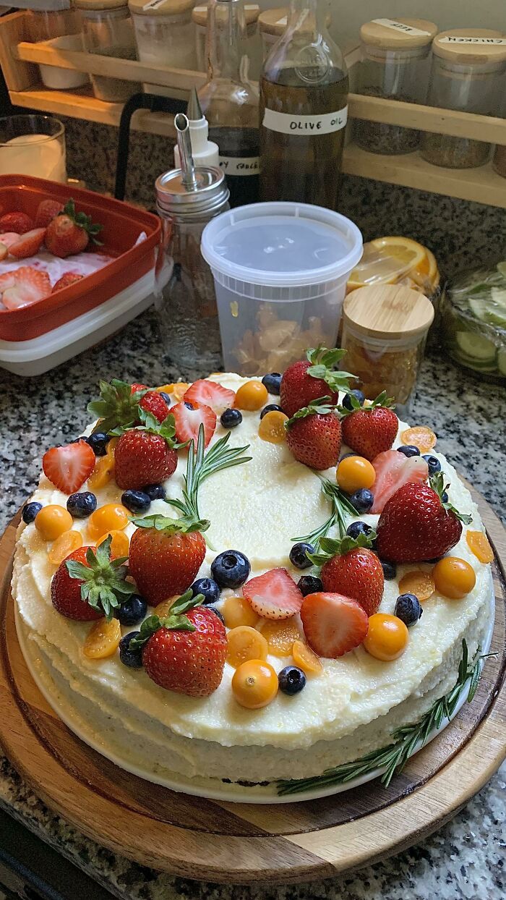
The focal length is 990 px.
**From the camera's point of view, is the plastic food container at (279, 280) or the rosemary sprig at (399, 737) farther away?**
plastic food container

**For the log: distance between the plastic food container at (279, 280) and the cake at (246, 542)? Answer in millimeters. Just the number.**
185

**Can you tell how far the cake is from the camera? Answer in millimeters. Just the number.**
576

